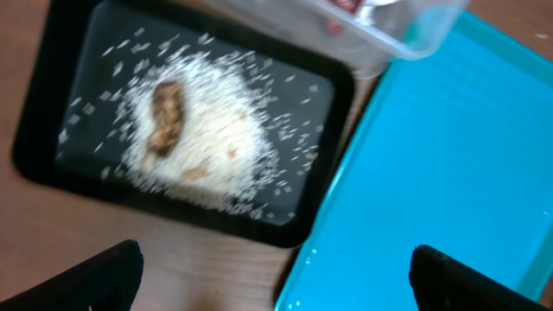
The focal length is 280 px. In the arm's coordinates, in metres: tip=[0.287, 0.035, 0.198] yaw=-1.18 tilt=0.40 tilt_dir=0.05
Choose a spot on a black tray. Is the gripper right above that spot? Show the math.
Black tray: pixel (66, 76)
Spot straight below the gripper: (249, 172)
Gap right in the image ≈ -0.170 m
Gap up in the image ≈ 0.092 m
Image right, in the arm's axes = (cos(yaw), sin(yaw)) = (cos(-1.18), sin(-1.18)) = (0.381, -0.925)
Image up, in the arm's axes = (-sin(yaw), cos(yaw)) = (0.925, 0.381)
Move = gap right × image right + gap up × image up = -0.170 × (0.381, -0.925) + 0.092 × (0.925, 0.381) = (0.020, 0.192) m
Target = tip + move = (0.287, 0.035) + (0.020, 0.192) = (0.307, 0.227) m
Length of the move = √(0.020² + 0.192²) = 0.193 m
Lined up (within 0.02 m)? 0.193 ≥ 0.02, so no
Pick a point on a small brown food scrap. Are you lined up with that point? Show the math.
Small brown food scrap: pixel (168, 103)
Spot straight below the gripper: (249, 172)
Gap right in the image ≈ -0.075 m
Gap up in the image ≈ 0.068 m
Image right, in the arm's axes = (cos(yaw), sin(yaw)) = (cos(-1.18), sin(-1.18)) = (0.381, -0.925)
Image up, in the arm's axes = (-sin(yaw), cos(yaw)) = (0.925, 0.381)
Move = gap right × image right + gap up × image up = -0.075 × (0.381, -0.925) + 0.068 × (0.925, 0.381) = (0.034, 0.095) m
Target = tip + move = (0.287, 0.035) + (0.034, 0.095) = (0.321, 0.130) m
Length of the move = √(0.034² + 0.095²) = 0.101 m
Lined up (within 0.02 m)? 0.101 ≥ 0.02, so no
